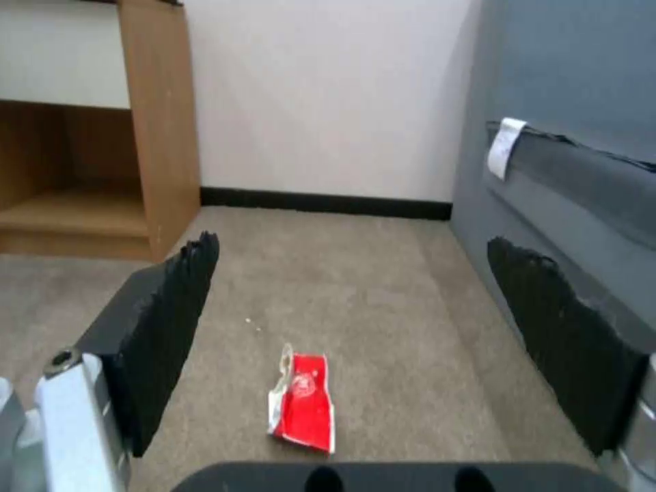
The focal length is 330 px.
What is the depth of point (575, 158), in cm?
51.4
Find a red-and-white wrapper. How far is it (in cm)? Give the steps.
Pixel: (301, 411)
Edges: (268, 397), (330, 399)
Size in the image = √((330 - 268)² + (399 - 397)²) = 62 px
Actual size ≈ 9.7 cm
Distance from the camera = focal length × actual size / size in the image = 330 × 9.7 / 62 = 51.6 cm
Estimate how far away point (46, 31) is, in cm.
63.4
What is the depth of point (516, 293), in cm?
10.9
